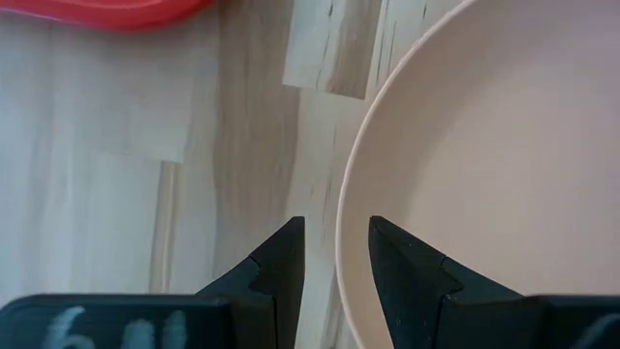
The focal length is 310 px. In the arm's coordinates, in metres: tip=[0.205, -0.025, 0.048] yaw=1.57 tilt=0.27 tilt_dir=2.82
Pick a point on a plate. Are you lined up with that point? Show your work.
Plate: at (482, 165)
Spot straight below the gripper: (320, 200)
Offset right in the image ≈ 0.095 m
Offset up in the image ≈ 0.018 m
Image right, in the arm's axes = (cos(yaw), sin(yaw)) = (cos(1.57), sin(1.57)) = (0.001, 1.000)
Image up, in the arm's axes = (-sin(yaw), cos(yaw)) = (-1.000, 0.001)
Move = offset right · image right + offset up · image up = 0.095 · (0.001, 1.000) + 0.018 · (-1.000, 0.001) = (-0.018, 0.095) m
Target = tip + move = (0.205, -0.025) + (-0.018, 0.095) = (0.187, 0.070) m
Length of the move = √((-0.018)² + 0.095²) = 0.097 m
Lined up (within 0.02 m)? 0.097 ≥ 0.02, so no
